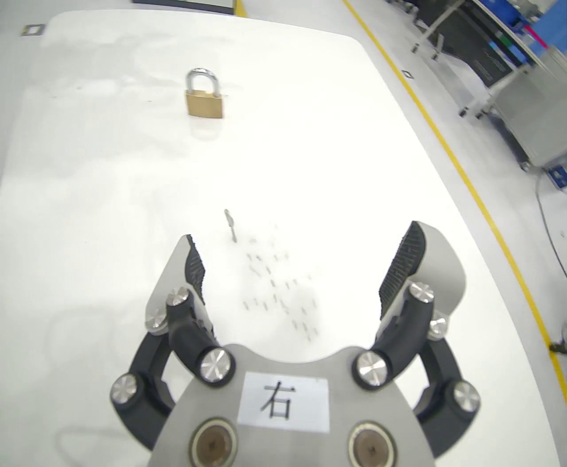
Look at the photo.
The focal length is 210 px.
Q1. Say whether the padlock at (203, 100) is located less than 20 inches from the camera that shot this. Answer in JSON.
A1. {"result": true}

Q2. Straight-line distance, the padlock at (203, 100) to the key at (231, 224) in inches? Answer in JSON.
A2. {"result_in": 6.7}

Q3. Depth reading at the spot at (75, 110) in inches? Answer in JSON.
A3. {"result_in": 9.7}

